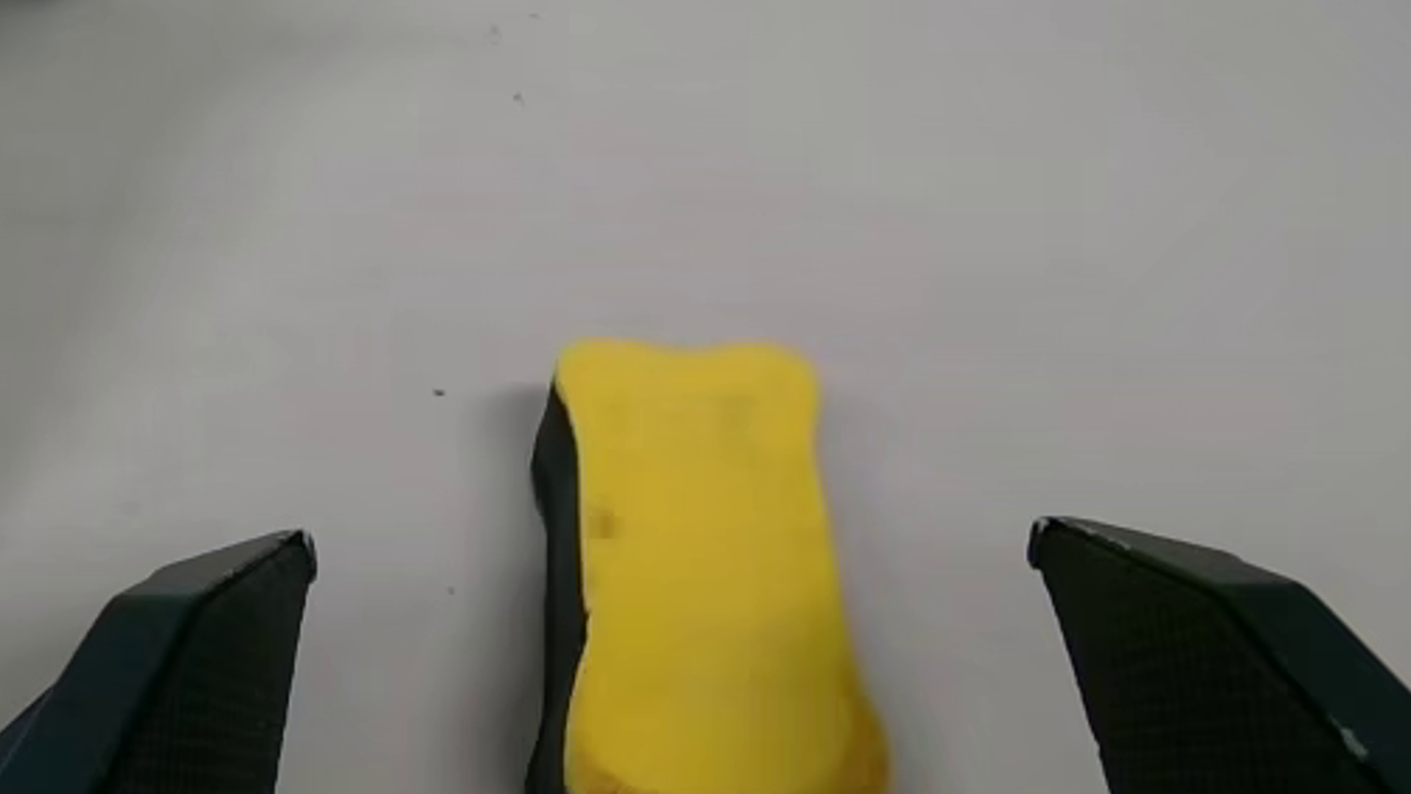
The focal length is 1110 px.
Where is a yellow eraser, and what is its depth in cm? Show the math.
Position in the image: (702, 613)
Opposite edges: (545, 613), (843, 618)
Span in pixels = sqrt((843 - 545)**2 + (618 - 613)**2) = 298 px
Real span ~ 3.2 cm
Distance from the camera = focal length * real span / span in pixels = 1110 * 3.2 / 298 = 11.9 cm
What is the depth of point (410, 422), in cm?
15.0
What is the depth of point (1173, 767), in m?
0.081
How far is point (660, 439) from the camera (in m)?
0.132
